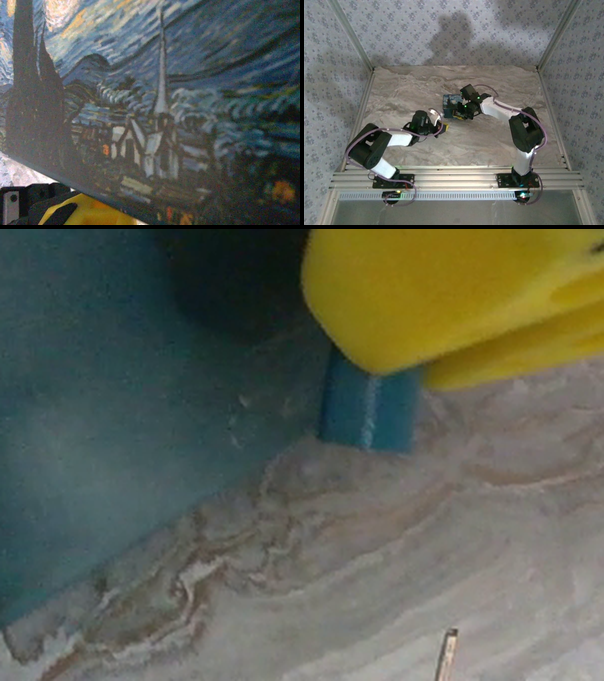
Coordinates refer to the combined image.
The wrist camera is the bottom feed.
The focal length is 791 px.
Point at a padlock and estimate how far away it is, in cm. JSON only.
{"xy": [368, 406], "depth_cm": 9.8}
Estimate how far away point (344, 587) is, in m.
0.17
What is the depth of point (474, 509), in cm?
19.9
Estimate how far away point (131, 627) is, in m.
0.15
